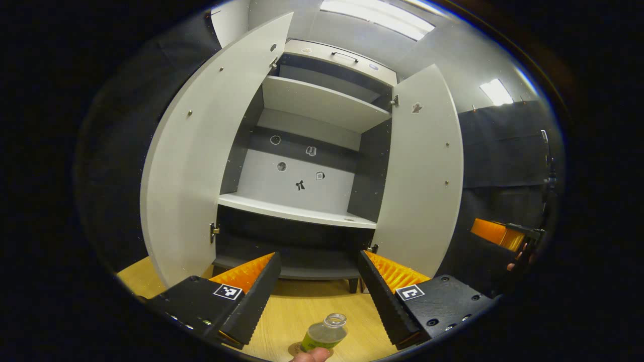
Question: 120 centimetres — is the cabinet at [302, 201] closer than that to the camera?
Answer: yes

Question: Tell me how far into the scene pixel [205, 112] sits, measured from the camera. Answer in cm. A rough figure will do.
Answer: 16 centimetres

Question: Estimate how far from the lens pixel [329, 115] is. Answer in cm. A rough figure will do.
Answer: 59 centimetres

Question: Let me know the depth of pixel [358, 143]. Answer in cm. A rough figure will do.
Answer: 71 centimetres

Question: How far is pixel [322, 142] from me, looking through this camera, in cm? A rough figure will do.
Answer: 66 centimetres

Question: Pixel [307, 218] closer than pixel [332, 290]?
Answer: yes

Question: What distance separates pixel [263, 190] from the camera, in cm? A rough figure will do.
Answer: 62 centimetres

